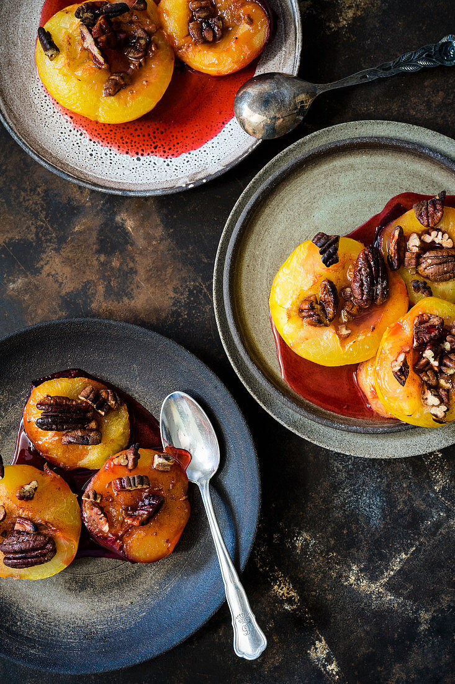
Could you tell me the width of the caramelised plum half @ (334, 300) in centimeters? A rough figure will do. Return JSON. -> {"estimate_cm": 6}
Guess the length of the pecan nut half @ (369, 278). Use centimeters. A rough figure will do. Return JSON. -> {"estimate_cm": 3}
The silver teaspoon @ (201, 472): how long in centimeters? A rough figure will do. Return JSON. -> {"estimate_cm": 14}
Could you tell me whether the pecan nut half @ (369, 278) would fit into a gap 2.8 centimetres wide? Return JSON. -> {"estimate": true}
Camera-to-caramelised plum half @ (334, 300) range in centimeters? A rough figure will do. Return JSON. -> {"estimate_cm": 26}
